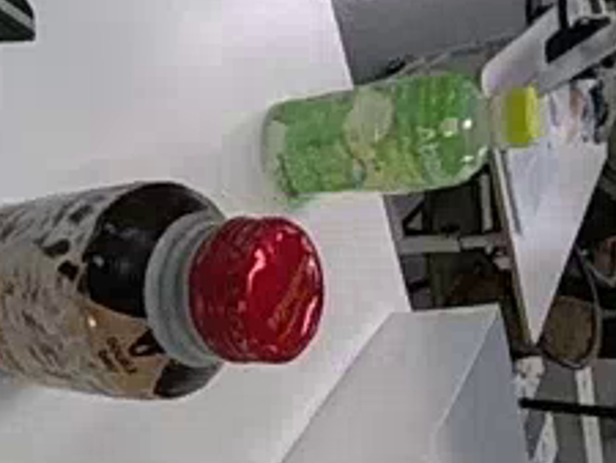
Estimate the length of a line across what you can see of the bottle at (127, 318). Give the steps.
True size ≈ 5.7 cm
Endpoints: (127, 187), (127, 395)
Size in the image = 395 − 187 = 208 px
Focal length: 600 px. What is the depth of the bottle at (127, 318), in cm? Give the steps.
Distance from the camera = focal length × true size ÷ size in the image = 600 × 5.7 ÷ 208 = 16.4 cm
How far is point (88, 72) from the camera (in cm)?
25.8
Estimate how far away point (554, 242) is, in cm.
143.3
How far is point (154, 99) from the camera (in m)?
0.29
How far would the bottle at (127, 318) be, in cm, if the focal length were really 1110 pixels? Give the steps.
Distance from the camera = focal length × true size ÷ size in the image = 1110 × 5.7 ÷ 208 = 30.4 cm
